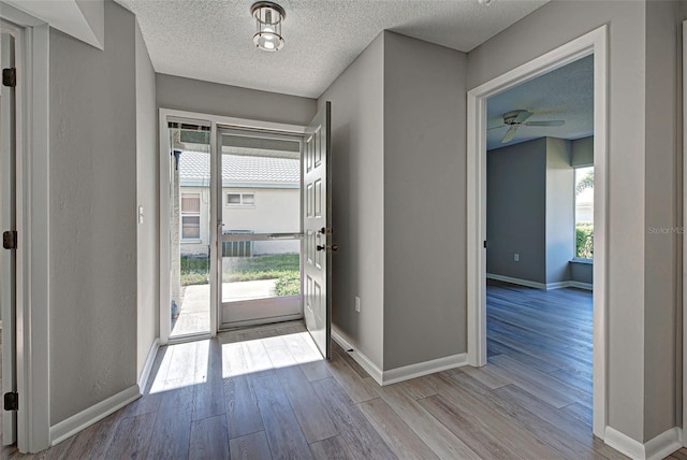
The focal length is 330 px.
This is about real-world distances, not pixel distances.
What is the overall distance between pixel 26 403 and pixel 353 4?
2.79 m

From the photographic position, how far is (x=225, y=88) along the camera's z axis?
3189 mm

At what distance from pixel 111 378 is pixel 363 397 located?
1.53 metres

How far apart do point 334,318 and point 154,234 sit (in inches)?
70.6

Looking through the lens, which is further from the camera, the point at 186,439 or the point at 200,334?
the point at 200,334

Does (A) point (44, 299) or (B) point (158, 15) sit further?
(B) point (158, 15)

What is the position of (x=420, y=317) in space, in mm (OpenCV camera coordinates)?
(567, 646, 2422)

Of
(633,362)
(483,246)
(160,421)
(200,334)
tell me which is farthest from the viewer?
(200,334)

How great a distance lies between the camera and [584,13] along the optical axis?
5.80ft

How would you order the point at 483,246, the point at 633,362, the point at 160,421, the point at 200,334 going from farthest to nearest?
the point at 200,334, the point at 483,246, the point at 160,421, the point at 633,362

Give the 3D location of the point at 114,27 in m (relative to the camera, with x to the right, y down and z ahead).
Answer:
(-1.37, -1.21, 1.97)

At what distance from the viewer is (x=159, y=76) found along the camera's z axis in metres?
2.94

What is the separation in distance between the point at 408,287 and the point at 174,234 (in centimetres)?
219

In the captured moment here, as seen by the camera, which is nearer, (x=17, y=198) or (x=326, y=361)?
(x=17, y=198)

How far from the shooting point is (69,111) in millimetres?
1751

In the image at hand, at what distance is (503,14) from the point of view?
2.09m

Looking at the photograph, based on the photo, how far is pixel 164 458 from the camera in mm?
1571

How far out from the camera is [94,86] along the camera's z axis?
6.13 ft

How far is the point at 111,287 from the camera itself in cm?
196

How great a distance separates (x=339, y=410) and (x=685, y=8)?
278 cm

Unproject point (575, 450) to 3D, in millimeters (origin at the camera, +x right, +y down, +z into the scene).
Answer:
(1141, 1083, 1611)

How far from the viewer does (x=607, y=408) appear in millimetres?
1674

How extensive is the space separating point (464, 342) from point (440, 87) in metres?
1.97
